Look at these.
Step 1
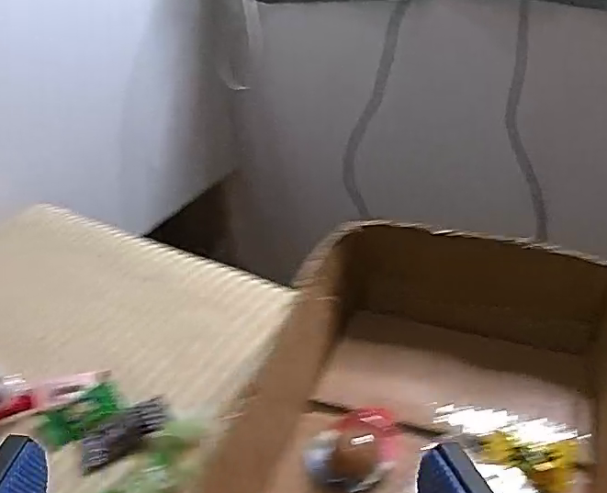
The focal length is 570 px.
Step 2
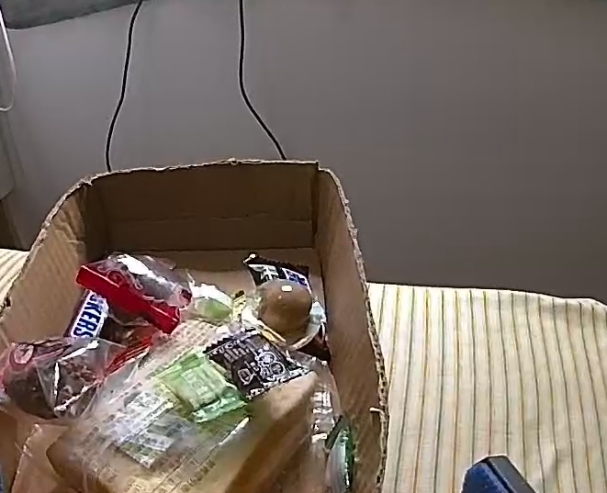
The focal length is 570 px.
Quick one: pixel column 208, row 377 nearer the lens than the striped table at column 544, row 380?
yes
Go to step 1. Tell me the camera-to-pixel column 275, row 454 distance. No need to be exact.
255 mm
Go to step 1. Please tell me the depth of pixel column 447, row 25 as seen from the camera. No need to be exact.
519 mm
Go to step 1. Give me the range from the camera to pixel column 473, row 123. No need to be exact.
557 mm
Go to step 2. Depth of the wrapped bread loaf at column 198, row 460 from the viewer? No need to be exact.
207 mm
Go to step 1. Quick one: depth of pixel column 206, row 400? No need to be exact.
300 mm
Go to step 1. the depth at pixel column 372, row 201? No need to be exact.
678 mm
